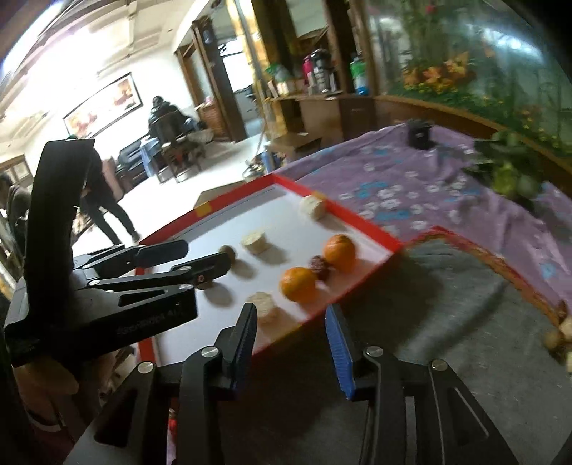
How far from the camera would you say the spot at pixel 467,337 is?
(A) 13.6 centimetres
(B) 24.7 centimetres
A
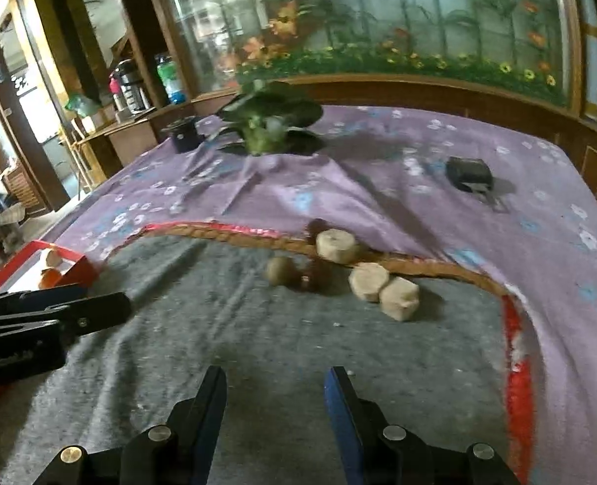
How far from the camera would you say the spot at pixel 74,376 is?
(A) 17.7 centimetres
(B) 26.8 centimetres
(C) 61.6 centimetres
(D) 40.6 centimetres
A
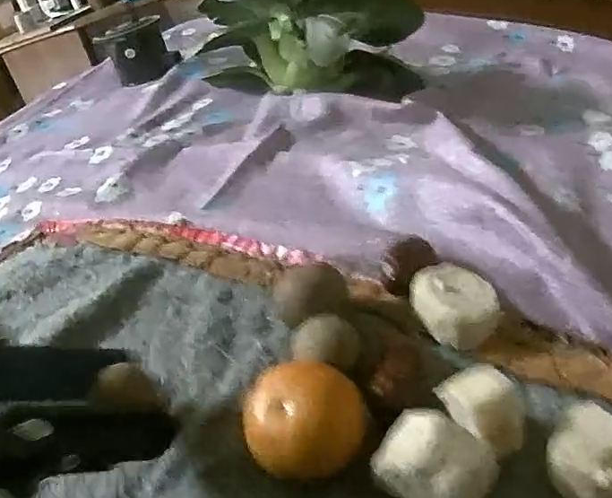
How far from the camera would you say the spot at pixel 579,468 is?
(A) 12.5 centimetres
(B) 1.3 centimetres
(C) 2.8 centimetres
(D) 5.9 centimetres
A
